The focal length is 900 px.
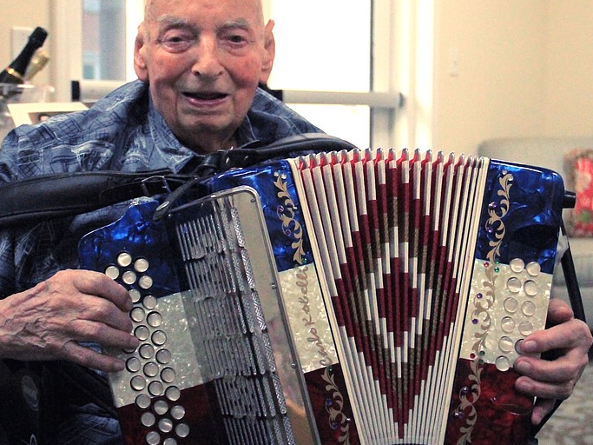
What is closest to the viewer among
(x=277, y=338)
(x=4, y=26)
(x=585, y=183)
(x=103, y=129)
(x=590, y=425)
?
(x=277, y=338)

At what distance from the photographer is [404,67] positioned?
3944 mm

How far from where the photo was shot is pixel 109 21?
9.31 ft

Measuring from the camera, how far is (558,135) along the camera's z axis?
459 cm

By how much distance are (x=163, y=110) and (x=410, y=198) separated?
0.42m

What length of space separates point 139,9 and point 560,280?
186cm

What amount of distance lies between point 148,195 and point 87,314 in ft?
0.58

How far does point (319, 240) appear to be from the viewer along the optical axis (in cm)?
100

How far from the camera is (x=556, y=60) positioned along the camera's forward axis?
457 centimetres

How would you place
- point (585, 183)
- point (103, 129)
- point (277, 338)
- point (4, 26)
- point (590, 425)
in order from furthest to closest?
point (585, 183) → point (590, 425) → point (4, 26) → point (103, 129) → point (277, 338)

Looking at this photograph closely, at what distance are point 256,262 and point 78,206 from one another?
0.25m

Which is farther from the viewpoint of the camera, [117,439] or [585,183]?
[585,183]

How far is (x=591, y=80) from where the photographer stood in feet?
14.6

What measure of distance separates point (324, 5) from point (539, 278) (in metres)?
2.86

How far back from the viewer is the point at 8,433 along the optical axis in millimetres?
1179

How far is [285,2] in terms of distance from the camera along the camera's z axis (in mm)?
3560

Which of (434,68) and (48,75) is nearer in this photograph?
(48,75)

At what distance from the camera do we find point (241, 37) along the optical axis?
4.16 feet

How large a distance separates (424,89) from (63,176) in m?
2.98

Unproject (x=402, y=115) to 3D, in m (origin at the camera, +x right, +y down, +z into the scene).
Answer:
(0.47, -0.48, 3.98)

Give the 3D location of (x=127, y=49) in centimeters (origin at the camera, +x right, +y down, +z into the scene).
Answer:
(-56, -57, 293)

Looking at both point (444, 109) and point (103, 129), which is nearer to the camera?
point (103, 129)

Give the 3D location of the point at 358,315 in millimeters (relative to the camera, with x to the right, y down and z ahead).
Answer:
(70, 105, 1022)
